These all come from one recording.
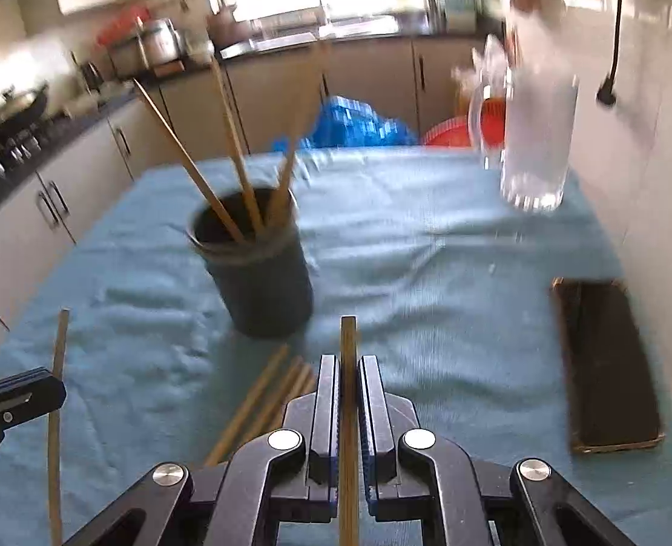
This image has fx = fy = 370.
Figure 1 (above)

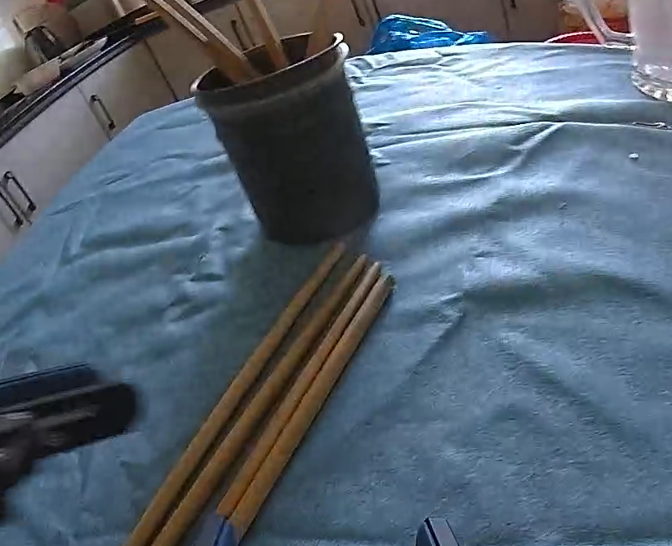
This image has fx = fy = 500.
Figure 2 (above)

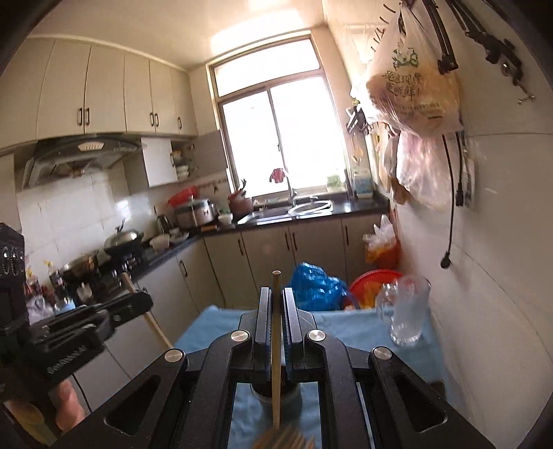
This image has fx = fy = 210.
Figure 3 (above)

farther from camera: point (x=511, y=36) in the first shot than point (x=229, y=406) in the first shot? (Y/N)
Y
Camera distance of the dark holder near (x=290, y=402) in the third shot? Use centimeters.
26.8 cm
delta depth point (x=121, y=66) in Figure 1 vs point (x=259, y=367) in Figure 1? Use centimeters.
100.1 cm
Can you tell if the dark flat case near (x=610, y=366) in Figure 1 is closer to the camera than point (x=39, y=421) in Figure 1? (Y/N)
Y
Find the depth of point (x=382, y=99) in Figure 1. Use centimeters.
130.1 cm
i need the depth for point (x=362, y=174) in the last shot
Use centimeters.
158.6 cm
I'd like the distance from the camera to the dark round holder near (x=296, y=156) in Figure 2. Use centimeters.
24.8 cm
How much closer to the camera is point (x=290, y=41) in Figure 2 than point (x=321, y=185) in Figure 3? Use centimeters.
165.3 cm
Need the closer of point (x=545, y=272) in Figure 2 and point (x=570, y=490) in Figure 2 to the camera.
point (x=570, y=490) in Figure 2
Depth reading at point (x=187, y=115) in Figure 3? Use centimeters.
176.9 cm
